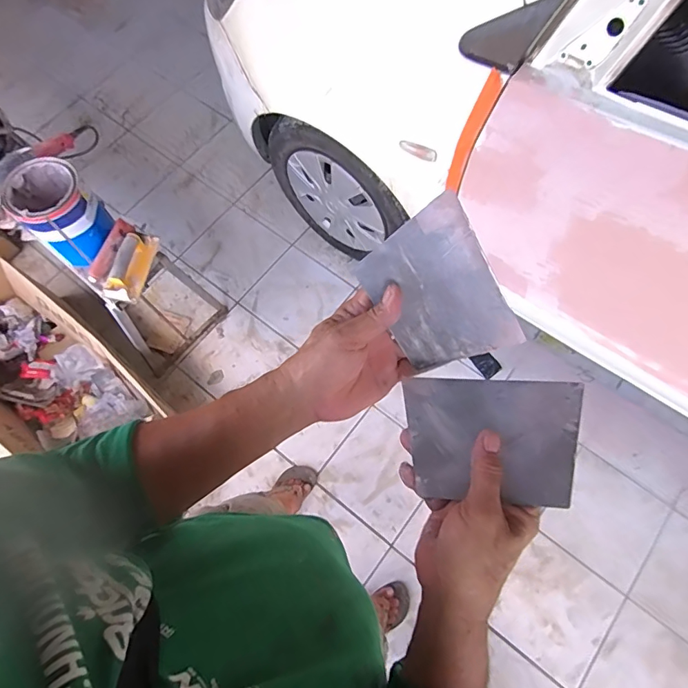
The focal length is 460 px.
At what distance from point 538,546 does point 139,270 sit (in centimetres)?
134.2

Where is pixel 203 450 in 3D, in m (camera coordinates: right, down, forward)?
(-0.118, 0.090, 0.390)

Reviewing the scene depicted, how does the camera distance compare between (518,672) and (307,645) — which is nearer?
(307,645)

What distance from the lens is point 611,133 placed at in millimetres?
733

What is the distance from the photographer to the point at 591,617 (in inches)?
49.83

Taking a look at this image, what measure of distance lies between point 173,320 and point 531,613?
1458 mm

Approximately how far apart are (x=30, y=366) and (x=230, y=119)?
1.26 meters

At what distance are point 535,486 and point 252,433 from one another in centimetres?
23.2

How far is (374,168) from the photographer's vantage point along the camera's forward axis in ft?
3.74

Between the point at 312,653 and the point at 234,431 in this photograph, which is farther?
the point at 234,431

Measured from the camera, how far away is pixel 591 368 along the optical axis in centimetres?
151.4

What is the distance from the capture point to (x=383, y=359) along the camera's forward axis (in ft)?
1.35

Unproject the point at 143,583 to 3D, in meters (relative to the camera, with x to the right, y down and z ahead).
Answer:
(-0.118, 0.141, 0.273)

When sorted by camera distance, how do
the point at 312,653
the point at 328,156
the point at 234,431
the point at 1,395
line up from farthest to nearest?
the point at 1,395 → the point at 328,156 → the point at 234,431 → the point at 312,653

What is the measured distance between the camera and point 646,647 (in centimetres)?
123.9

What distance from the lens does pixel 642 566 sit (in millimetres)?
1310

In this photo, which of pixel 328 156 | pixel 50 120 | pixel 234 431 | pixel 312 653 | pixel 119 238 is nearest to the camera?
pixel 312 653

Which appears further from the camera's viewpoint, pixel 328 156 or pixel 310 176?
pixel 310 176

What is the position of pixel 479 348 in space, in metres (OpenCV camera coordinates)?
(0.118, 0.004, 0.398)

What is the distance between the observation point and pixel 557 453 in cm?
35.2

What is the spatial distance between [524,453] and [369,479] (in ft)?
3.65

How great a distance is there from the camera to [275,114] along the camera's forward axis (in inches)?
49.46

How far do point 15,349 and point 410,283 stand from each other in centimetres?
161.2
